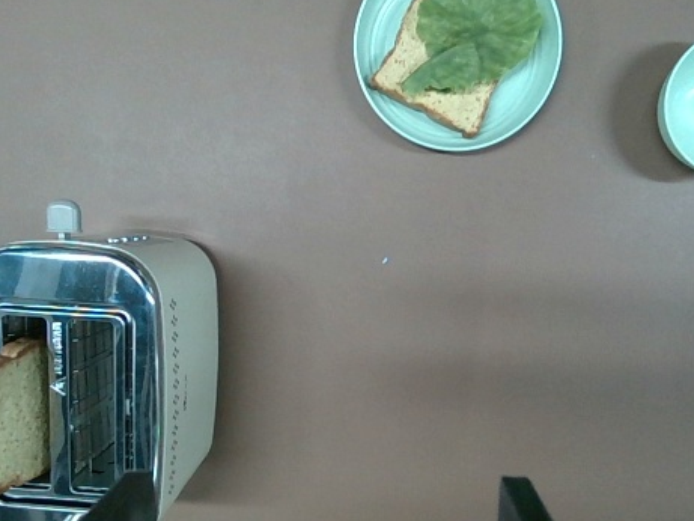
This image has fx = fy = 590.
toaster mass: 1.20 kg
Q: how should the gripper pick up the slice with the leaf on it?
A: Gently, keeping it level.
Q: Tell me the distance from the viewpoint to the toaster at column 88, row 374.
A: Approx. 0.473 m.
Q: Can you tell me whether the spot at pixel column 170, row 392 or the spot at pixel column 642, row 246 is closer to the camera?
A: The spot at pixel column 170, row 392.
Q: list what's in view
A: A toaster with bread in it, a plate with bread and a green leaf, part of another teal dish, and dark gripper tips.
Q: The spot at pixel column 428, row 392 — depth?
A: Approx. 0.607 m.
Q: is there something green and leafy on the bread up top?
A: Yes, a green leaf.
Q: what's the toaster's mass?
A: The toaster's mass is 1.20 kg.
